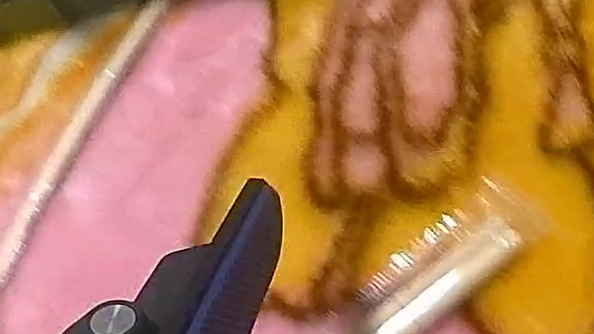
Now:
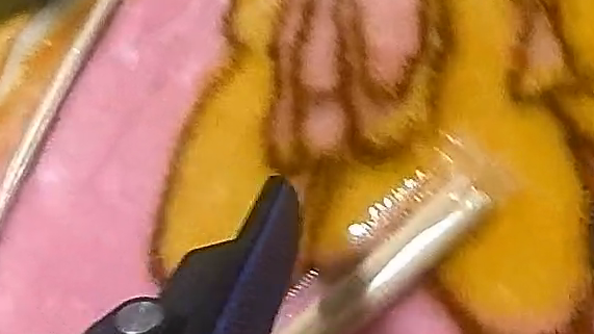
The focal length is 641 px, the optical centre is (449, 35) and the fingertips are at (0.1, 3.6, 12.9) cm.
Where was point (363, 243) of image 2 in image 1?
[402, 275]
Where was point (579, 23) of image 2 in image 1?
out of view
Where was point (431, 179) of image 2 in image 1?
[468, 219]
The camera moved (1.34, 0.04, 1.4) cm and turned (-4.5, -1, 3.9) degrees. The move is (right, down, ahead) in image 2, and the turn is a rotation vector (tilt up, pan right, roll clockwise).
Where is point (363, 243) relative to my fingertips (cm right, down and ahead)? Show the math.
In image 1: (402, 275)
Lens distortion: large, but it mostly cancels out here
With the camera's turn undone = (402, 275) rotated by (4.5, 1, -3.9) degrees = (429, 221)
Disparity in x = 429 - 363 = 66 px
Pixels from centre = 429 - 449 = -20 px
Depth = (focal length × move right - pixels from centre × move ahead) / disparity = (641 × 1.34 - (-20) × 1.4) / 66 = (858.94 - (-28)) / 66 = 886.94 / 66 = 13.4 cm
Right of the camera ≈ -1.9 cm
Down from the camera ≈ 4.6 cm
From the fingertips = (right, down, depth) - fingertips = (-1.9, 4.6, 13.4) - (0.1, 3.6, 12.9) = (-2.0, 1.0, 0.5) cm
Between the fingers? maybe
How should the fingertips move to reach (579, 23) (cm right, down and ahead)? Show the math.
In image 1: out of view, so can't triangulate
Depth ≈ 15.6 cm
Right of the camera = (x - centre x) × depth / focal length = (579 - 449) × 15.6 / 641 = 3.2 cm
Down from the camera = (y - centre y) × depth / focal length = (23 - 35) × 15.6 / 641 = -0.3 cm
From the fingertips = (right, down, depth) - fingertips = (3.2, -0.3, 15.6) - (0.1, 3.6, 12.9) = (3.1, -3.9, 2.7) cm
Between the fingers? no
